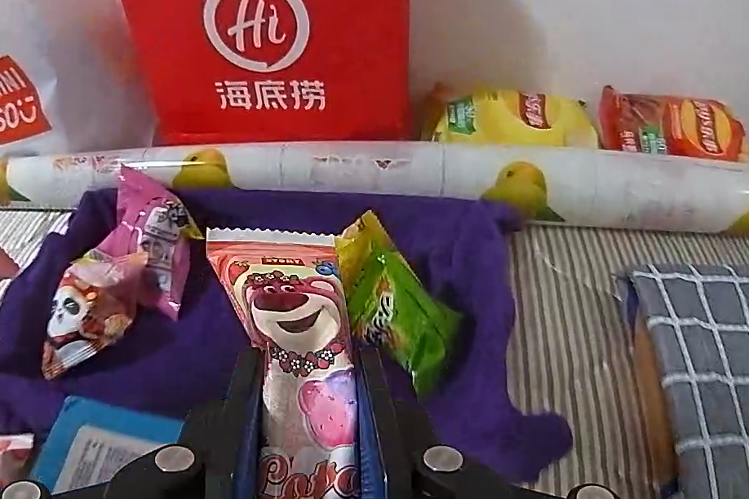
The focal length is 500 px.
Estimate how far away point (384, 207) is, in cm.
37.4
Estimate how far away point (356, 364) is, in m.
0.11
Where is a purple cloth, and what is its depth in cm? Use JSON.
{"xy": [169, 366], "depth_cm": 31.9}
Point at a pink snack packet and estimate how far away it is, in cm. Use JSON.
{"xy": [156, 223], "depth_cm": 34.1}
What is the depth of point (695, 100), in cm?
39.1
